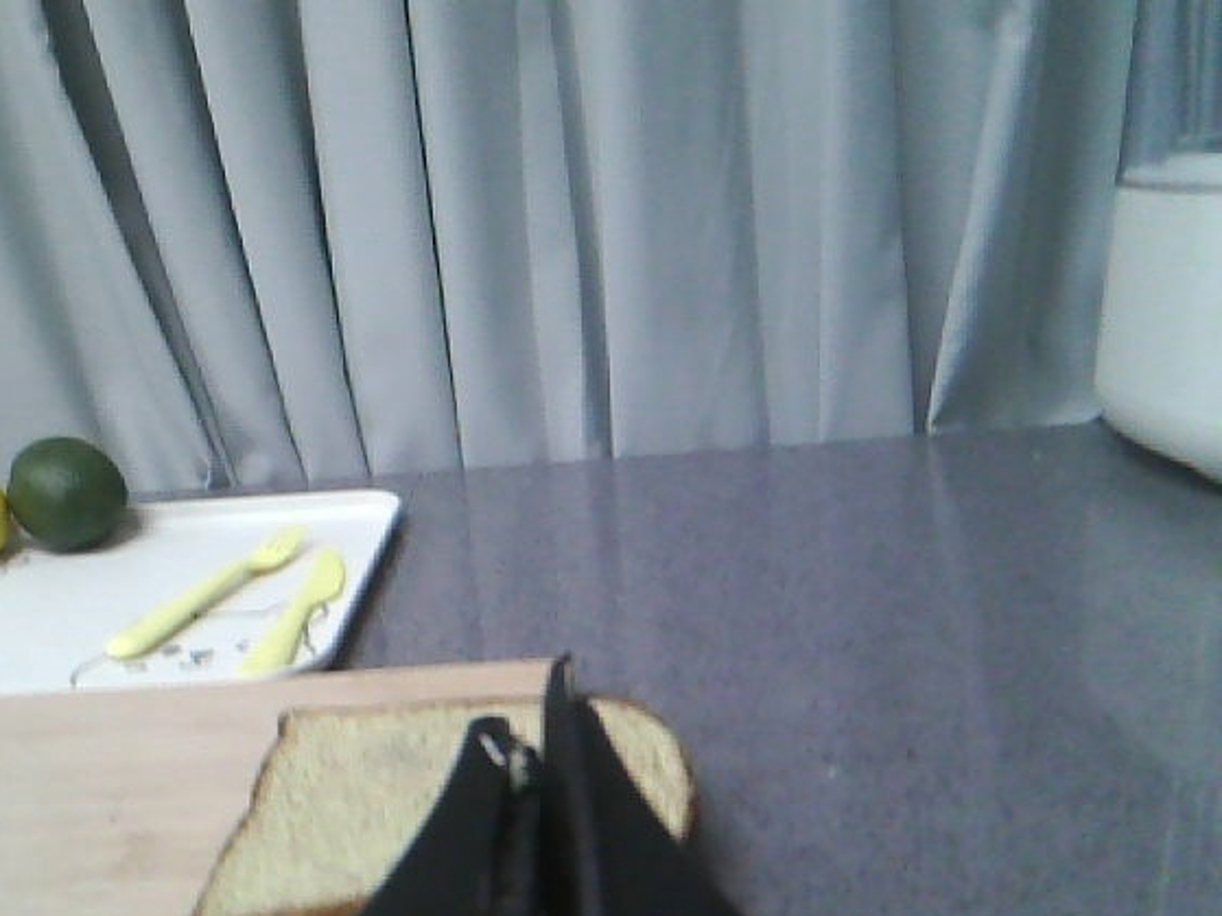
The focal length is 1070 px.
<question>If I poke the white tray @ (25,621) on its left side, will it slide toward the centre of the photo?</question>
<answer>yes</answer>
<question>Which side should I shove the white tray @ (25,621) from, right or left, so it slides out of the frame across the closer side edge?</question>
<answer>right</answer>
